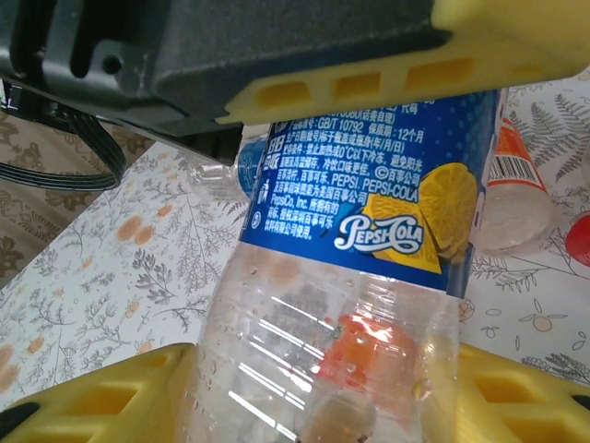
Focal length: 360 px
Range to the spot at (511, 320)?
21.6 cm.
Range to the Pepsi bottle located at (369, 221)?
6.5 cm.
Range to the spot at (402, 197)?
6.5 cm.
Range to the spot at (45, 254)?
51.8 cm.
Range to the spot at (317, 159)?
7.0 cm.
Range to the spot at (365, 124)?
6.7 cm.
